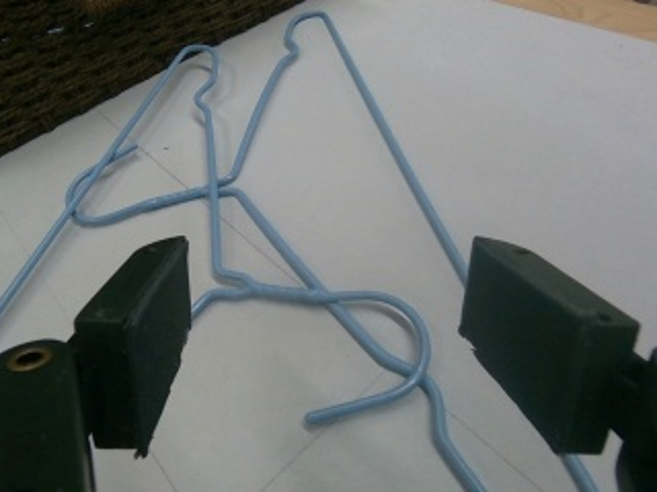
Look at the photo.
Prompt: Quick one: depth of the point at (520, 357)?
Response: 8.5 centimeters.

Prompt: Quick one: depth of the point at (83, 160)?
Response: 27.9 centimeters.

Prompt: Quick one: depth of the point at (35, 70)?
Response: 27.7 centimeters.

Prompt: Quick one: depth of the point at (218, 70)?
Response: 33.9 centimeters.

